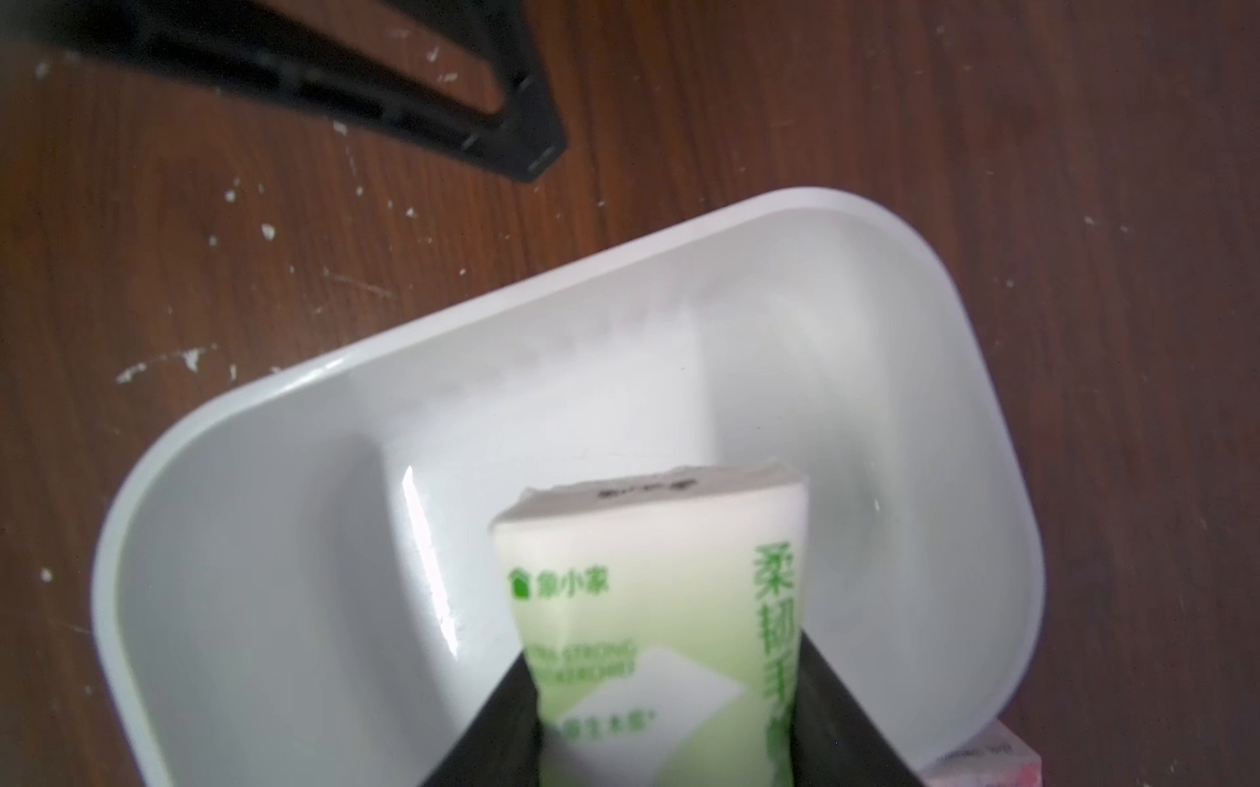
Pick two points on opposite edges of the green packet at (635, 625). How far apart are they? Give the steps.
Real size ≈ 4.3 cm
Opposite edges: (517, 625), (799, 625)
Size in pixels = 799 - 517 = 282 px
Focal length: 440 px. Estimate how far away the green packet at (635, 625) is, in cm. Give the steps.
Depth = focal length × real size / size in pixels = 440 × 4.3 / 282 = 6.7 cm
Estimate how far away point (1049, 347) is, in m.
0.219
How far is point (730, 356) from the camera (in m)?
0.191
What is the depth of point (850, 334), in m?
0.178
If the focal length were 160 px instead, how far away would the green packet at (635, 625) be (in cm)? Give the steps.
Depth = focal length × real size / size in pixels = 160 × 4.3 / 282 = 2.4 cm
